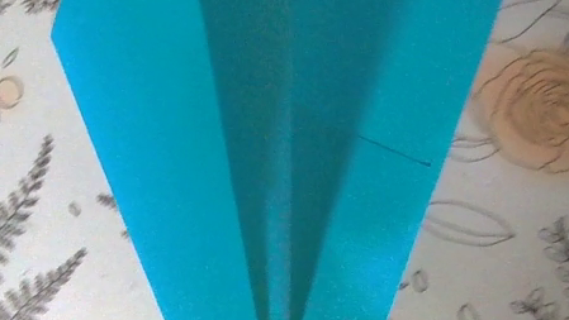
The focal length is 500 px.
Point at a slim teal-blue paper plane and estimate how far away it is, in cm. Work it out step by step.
Location: (270, 36)
Endpoints: (53, 40), (436, 177)
Span in pixels = sqrt((436 - 53)^2 + (177 - 40)^2) = 407 px
Physical span: about 9.6 cm
Distance from the camera = focal length * physical span / span in pixels = 500 * 9.6 / 407 = 11.8 cm
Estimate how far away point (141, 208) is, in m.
0.11
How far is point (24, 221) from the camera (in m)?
0.12
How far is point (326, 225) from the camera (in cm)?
10.9
